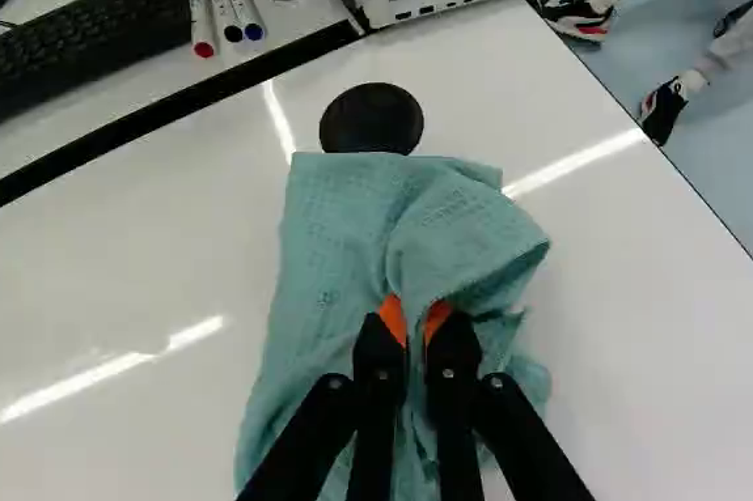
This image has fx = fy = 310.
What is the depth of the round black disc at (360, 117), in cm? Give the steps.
Actual span ≈ 8.9 cm
Edges: (323, 116), (424, 120)
Span in the image = √((424 - 323)² + (120 - 116)²) = 101 px
Distance = focal length · actual span / span in the image = 310 · 8.9 / 101 = 27.3 cm
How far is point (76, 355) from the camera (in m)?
0.224
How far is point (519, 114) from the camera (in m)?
0.261
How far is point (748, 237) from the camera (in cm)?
99.3
